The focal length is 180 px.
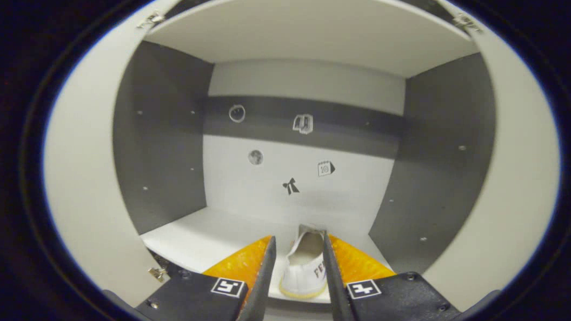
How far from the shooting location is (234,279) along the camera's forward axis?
0.073m

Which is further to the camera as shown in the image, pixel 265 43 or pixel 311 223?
pixel 311 223

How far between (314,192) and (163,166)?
0.357 m

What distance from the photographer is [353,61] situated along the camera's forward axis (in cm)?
31.1

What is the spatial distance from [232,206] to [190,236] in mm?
184

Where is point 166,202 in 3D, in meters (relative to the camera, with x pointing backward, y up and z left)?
(-0.307, -0.100, 0.266)

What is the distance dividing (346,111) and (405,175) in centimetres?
20.5

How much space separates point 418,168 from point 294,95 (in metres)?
0.312

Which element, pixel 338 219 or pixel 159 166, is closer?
pixel 159 166

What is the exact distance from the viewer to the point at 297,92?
0.374m

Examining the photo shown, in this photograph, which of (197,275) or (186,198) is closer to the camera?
(197,275)

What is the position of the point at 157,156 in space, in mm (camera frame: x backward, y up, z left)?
(-278, 14, 257)

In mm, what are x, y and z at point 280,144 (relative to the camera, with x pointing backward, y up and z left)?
(-406, 44, 12)

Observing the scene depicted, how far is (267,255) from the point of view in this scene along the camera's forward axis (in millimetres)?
110

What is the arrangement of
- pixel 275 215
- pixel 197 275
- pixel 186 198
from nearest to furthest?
pixel 197 275
pixel 186 198
pixel 275 215

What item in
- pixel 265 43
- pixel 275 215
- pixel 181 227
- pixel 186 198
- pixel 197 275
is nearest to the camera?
pixel 197 275

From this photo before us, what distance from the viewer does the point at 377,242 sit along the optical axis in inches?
13.15

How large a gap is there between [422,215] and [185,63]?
0.560 metres

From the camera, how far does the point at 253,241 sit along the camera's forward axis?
338 mm

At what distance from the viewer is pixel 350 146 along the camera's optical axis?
372 mm

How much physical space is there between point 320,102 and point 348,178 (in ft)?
0.690

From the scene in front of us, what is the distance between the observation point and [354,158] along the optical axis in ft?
1.231

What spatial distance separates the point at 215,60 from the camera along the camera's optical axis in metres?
0.362
